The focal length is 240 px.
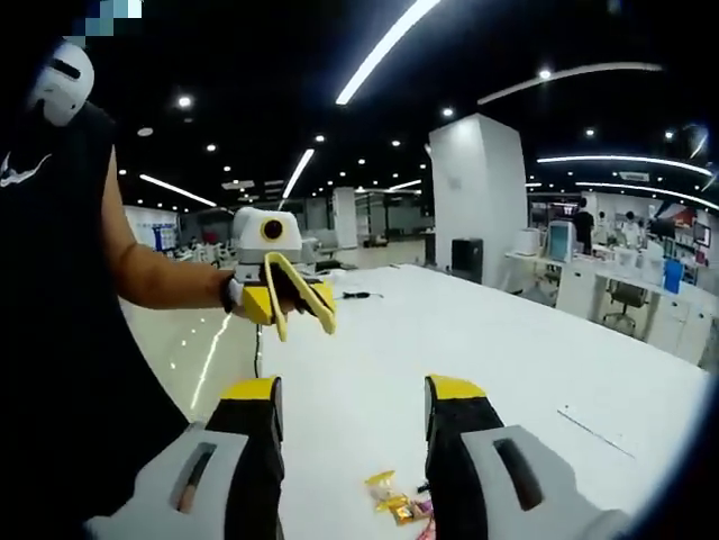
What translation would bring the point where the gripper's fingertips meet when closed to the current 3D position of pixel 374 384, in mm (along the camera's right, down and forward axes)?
(39, 221, 429)

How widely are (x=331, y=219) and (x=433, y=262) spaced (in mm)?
3073

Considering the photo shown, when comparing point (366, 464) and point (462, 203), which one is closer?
point (366, 464)

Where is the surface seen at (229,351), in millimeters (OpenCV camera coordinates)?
(-1480, 908, 2435)

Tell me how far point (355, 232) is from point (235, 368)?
435.5 cm

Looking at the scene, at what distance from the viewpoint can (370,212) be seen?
552.1 cm

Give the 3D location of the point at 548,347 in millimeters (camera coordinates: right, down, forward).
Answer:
(639, 238, 561)

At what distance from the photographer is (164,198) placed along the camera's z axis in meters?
4.546

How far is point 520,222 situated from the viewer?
2.643 m

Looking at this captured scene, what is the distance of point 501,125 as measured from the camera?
91.03 inches

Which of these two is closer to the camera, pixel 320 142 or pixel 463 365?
pixel 463 365

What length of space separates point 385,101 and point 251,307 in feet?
10.881

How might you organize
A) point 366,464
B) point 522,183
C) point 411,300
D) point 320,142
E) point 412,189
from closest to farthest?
1. point 366,464
2. point 411,300
3. point 522,183
4. point 320,142
5. point 412,189

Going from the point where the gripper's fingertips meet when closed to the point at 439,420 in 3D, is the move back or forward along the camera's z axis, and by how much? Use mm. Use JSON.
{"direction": "back", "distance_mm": 61}

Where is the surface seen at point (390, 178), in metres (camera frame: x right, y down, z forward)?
(0.908, -2.463, 5.680)

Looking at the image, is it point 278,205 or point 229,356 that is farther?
point 278,205

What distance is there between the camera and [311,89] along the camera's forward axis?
2183 millimetres

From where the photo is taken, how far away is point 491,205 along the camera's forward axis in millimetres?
2399

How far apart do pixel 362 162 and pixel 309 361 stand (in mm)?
5170

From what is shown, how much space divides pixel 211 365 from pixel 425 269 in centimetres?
237.2

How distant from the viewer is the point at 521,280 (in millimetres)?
2782

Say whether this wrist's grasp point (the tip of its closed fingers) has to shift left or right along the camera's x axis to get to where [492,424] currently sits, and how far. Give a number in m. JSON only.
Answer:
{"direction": "right", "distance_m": 0.034}

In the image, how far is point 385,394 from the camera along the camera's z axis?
513mm

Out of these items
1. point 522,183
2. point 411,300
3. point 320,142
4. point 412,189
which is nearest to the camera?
point 411,300

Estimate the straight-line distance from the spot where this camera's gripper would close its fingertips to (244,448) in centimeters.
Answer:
8.8

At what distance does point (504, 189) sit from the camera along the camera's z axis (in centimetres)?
245.4

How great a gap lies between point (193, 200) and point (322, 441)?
661.8 centimetres
